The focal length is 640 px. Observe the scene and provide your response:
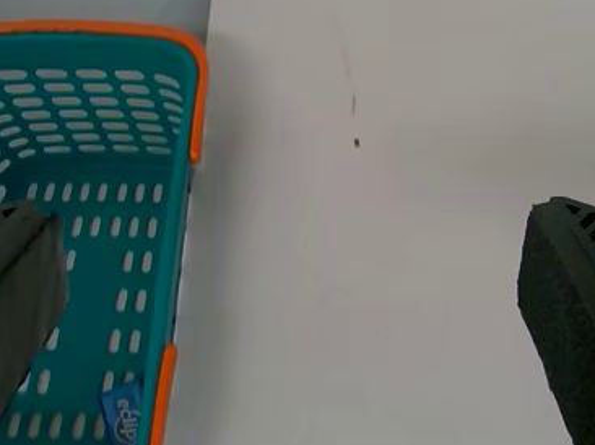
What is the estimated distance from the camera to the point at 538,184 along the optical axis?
1.568 feet

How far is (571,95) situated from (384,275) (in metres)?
0.222

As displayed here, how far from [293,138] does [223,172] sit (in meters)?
0.061

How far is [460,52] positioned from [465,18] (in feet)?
0.124

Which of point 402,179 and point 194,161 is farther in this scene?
point 402,179

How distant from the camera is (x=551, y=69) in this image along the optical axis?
0.515 metres

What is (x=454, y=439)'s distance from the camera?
1.366 ft

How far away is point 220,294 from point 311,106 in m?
0.168

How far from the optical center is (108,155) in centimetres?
65.0

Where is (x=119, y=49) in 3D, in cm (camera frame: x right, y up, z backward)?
(-14.4, 14.0, -51.0)

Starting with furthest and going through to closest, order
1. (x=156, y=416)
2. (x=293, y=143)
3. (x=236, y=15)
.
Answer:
(x=236, y=15), (x=293, y=143), (x=156, y=416)

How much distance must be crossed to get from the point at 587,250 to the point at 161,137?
552 mm

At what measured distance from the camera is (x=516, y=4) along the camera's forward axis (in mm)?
542

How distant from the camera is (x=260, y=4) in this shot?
554mm

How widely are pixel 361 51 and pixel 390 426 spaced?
299 millimetres

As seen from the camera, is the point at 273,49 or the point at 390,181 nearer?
the point at 390,181

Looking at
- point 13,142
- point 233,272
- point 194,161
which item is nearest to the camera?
point 194,161

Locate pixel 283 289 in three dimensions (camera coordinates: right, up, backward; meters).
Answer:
(-0.009, -0.047, -0.459)

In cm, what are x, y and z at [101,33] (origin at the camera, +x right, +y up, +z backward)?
(-15.5, 15.1, -50.0)

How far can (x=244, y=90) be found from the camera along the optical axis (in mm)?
522

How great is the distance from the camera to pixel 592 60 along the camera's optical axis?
0.516 metres

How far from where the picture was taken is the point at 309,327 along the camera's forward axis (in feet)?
1.471

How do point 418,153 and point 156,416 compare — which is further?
point 418,153
